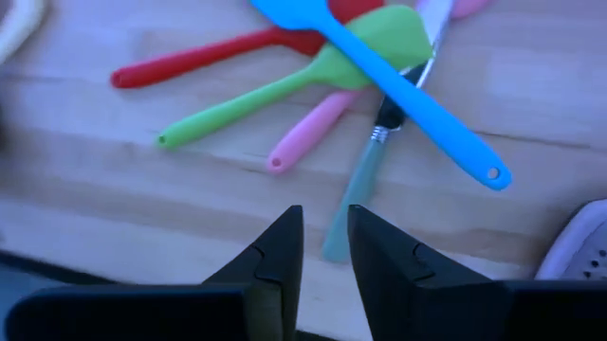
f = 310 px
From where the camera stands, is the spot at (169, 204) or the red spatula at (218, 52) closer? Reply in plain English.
The red spatula at (218, 52) is nearer.
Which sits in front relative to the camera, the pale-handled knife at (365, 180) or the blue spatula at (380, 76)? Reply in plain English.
The blue spatula sits closer.
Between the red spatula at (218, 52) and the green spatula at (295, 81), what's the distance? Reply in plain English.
I get 0.059m.
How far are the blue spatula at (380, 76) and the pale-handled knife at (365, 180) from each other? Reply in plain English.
Roughly 0.069m in a straight line.
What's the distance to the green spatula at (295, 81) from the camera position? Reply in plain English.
About 0.205m.
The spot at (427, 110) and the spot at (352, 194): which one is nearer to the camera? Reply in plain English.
That's the spot at (427, 110).
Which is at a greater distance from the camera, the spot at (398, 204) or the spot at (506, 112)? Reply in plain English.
The spot at (398, 204) is further away.
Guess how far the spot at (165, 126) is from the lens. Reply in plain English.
I'd say 0.245m.
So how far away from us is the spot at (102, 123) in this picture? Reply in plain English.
0.260m.
